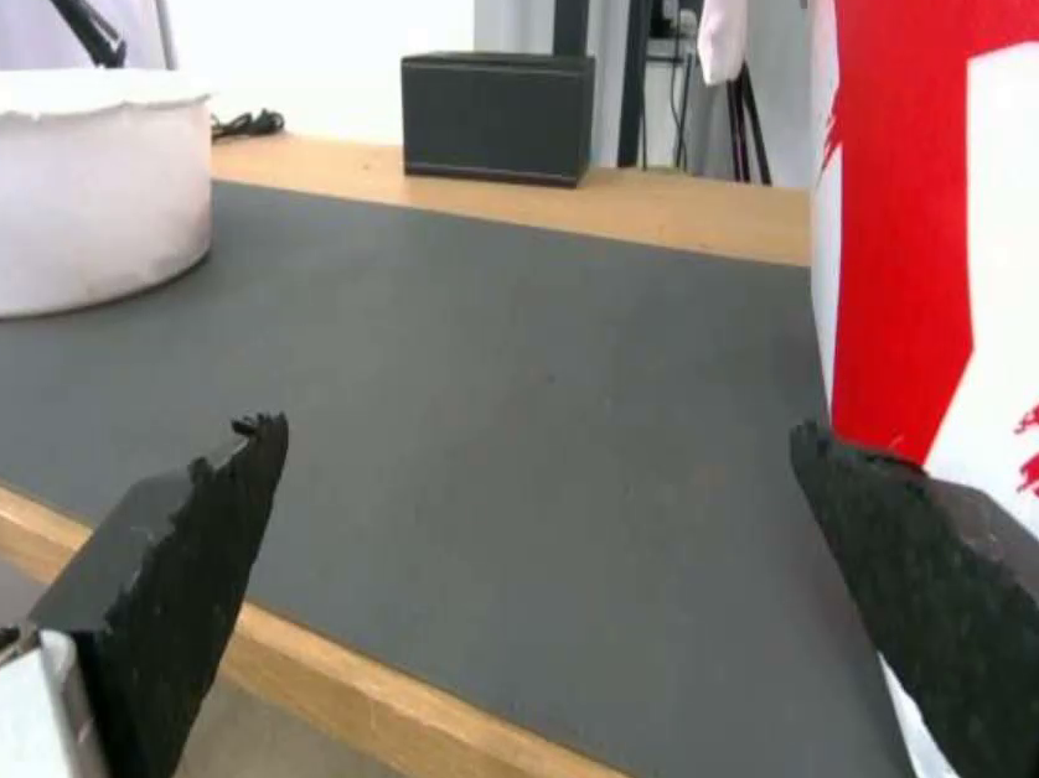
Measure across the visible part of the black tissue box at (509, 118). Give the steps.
Actual span ≈ 20.8 cm
Edge pixels: (403, 113), (590, 122)
Apparent span = √((590 - 403)² + (122 - 113)²) = 187 px
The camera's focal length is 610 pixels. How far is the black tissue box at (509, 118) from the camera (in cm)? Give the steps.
Distance = focal length · actual span / apparent span = 610 · 20.8 / 187 = 67.9 cm
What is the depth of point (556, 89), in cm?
63.1
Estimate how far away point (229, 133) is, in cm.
87.7
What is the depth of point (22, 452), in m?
0.285
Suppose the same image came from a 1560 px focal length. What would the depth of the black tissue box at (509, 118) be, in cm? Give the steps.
Distance = focal length · actual span / apparent span = 1560 · 20.8 / 187 = 173.5 cm
